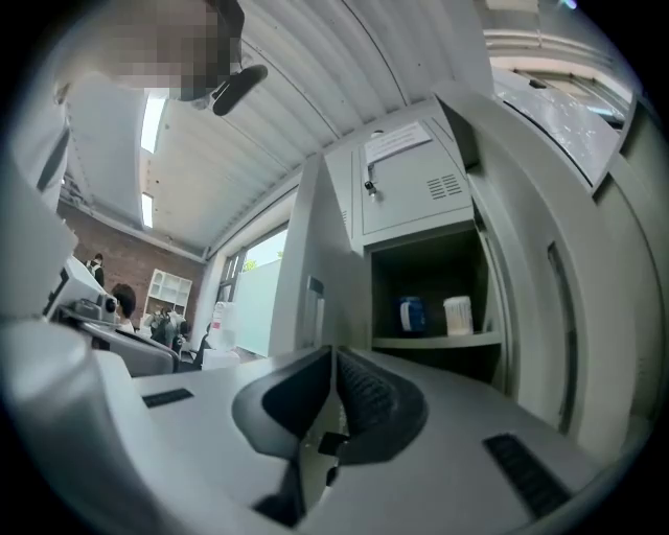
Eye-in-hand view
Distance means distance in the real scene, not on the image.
The straight-line distance between point (207, 283) and point (306, 147) is 140.3 inches.
The distance of point (427, 247) from point (387, 154) is about 12.7 inches.
In the comparison between point (364, 134) and point (427, 247), the closer to the camera is point (427, 247).
From the viewpoint, point (207, 283) is farther than point (482, 261) by approximately 110.8 inches.
